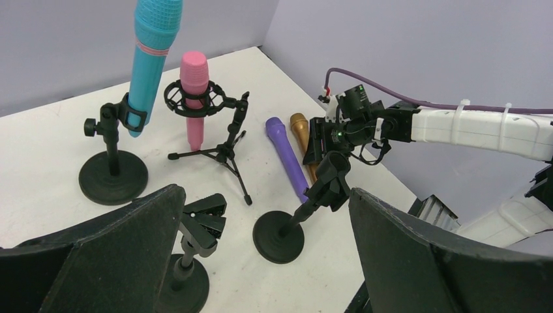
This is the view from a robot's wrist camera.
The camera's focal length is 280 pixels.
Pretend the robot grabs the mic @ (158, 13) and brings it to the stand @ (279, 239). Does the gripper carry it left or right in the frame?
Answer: right
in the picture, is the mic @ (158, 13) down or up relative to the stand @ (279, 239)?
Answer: up
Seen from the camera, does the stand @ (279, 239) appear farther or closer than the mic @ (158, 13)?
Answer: farther
